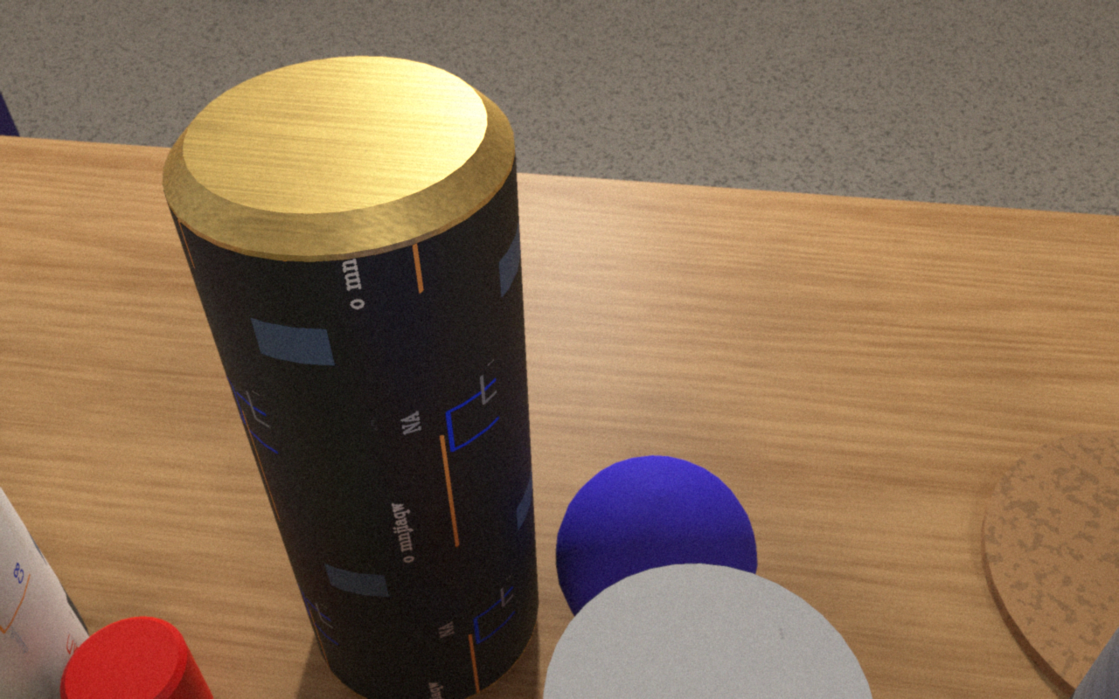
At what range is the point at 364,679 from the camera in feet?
0.700

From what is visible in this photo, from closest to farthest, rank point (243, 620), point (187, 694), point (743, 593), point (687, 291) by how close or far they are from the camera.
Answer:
point (743, 593), point (187, 694), point (243, 620), point (687, 291)

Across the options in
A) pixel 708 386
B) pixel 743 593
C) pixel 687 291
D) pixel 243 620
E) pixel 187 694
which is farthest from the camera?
pixel 687 291

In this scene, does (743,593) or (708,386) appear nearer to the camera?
(743,593)

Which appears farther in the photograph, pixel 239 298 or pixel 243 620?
pixel 243 620

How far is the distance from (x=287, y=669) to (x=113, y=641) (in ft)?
0.132

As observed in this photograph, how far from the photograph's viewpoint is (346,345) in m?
0.144

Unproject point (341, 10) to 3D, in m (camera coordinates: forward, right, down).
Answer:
(2.188, -0.480, -0.747)

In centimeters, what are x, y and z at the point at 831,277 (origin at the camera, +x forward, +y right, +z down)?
(33.3, 9.1, -2.4)

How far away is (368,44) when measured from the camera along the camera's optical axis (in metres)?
2.067

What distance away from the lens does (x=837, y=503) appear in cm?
26.4

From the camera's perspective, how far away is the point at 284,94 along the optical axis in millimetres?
157

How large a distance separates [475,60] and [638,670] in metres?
2.017

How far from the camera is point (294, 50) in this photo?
6.730ft

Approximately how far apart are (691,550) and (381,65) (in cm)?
11.2

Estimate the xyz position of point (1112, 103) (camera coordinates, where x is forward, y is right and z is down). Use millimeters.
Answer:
(1847, 1026, -457)

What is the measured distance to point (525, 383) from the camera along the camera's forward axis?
18.4 centimetres

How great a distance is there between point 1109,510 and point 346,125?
0.712ft

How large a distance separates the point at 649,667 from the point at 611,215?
279 mm

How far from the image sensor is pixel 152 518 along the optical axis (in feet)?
0.865

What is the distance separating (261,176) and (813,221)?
0.255 meters

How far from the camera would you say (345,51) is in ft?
6.709

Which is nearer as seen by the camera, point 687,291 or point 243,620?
point 243,620
